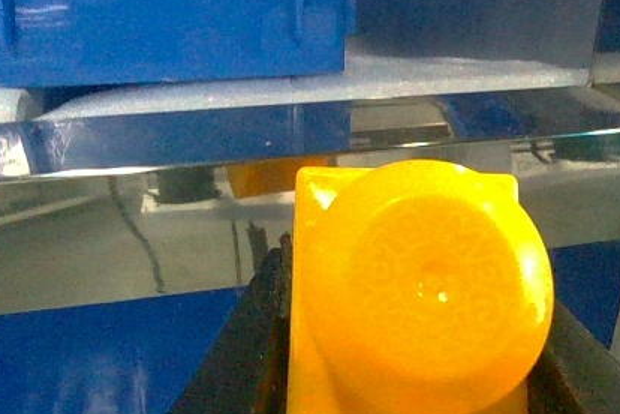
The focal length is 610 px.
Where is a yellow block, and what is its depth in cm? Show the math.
Pixel: (424, 276)
Edge pixels: (292, 318), (547, 330)
Apparent size = sqrt((547 - 292)^2 + (330 - 318)^2) = 255 px
True size: about 2.9 cm
Distance = focal length * true size / apparent size = 610 * 2.9 / 255 = 6.9 cm
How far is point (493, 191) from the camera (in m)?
0.07
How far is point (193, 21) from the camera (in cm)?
23.3
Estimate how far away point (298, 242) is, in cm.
7.5
